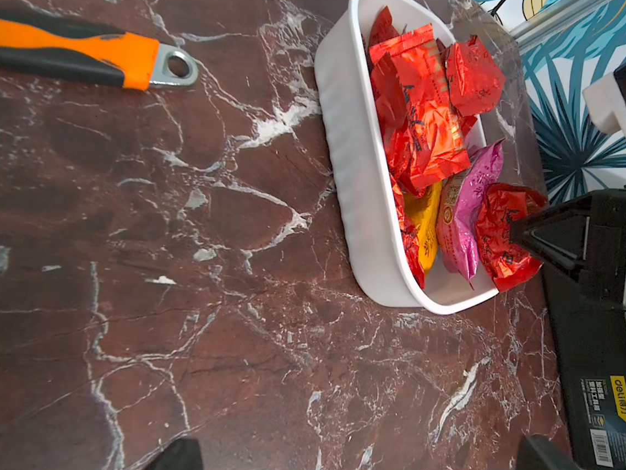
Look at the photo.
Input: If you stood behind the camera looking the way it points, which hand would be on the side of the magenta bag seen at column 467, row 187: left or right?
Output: right
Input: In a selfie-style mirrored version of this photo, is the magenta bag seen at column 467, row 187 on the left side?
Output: yes
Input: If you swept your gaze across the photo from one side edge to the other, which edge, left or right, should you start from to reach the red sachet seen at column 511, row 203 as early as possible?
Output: right
